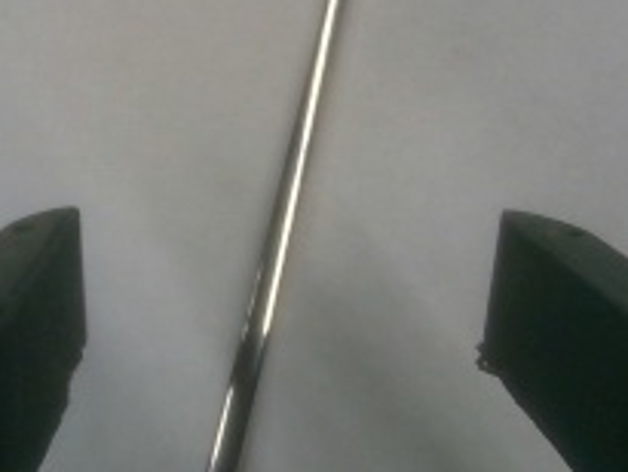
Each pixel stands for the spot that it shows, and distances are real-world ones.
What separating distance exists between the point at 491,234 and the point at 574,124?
29 mm

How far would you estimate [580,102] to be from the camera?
0.482 ft

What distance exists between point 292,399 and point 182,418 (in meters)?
0.023

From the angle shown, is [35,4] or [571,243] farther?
[35,4]

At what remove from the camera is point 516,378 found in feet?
0.317

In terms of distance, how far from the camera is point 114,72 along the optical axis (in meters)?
0.142

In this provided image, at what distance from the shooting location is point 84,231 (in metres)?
0.138

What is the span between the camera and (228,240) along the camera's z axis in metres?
0.139

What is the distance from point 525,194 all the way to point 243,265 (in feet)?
0.197

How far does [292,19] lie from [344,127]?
0.027 metres

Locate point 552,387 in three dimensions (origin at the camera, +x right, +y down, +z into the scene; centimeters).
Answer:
(3.0, 1.9, 8.9)

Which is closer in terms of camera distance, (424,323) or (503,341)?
(503,341)

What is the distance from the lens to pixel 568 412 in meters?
0.086

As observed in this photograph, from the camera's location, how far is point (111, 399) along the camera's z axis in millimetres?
134

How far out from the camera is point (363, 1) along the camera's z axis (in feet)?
0.483

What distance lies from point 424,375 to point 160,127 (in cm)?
7.5

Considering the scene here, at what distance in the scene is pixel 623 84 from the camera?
0.485 feet

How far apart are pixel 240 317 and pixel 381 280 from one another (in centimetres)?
3.0

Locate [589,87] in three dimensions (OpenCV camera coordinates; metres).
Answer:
(0.057, -0.031, 0.147)

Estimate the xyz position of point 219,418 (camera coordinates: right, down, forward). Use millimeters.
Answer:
(-20, 37, 135)

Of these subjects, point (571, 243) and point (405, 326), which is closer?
point (571, 243)
